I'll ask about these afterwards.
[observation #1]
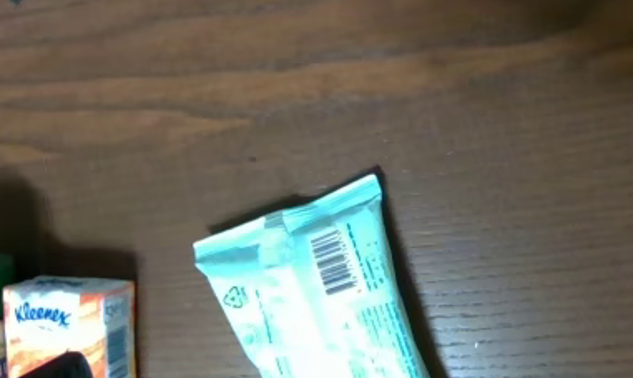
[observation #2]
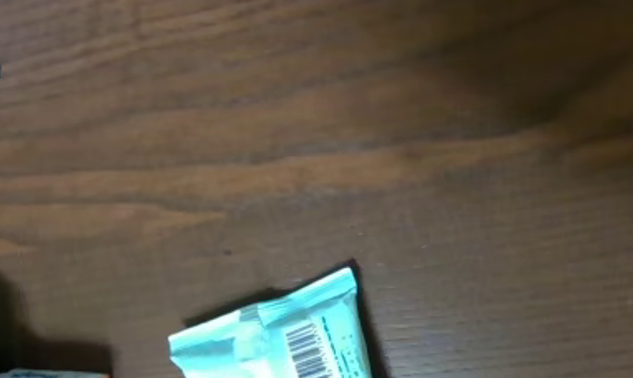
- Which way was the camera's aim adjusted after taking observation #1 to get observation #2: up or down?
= up
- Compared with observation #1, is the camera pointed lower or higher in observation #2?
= higher
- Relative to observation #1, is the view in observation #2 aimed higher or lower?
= higher
